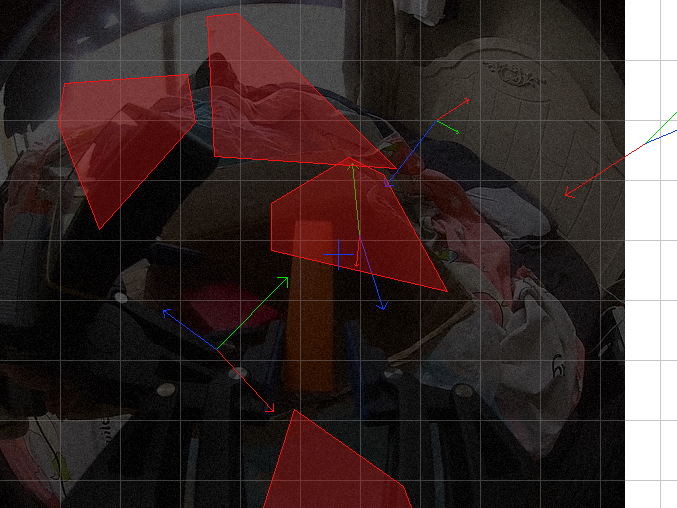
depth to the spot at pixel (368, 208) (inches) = 10
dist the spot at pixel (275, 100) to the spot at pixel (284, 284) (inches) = 19
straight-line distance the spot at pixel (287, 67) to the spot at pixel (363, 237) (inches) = 48
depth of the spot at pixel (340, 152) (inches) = 11
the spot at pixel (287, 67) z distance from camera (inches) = 37
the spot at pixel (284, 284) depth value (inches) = 12
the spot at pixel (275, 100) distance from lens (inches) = 19
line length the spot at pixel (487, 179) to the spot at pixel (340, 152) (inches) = 26
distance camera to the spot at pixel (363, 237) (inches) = 11
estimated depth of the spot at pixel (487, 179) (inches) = 24
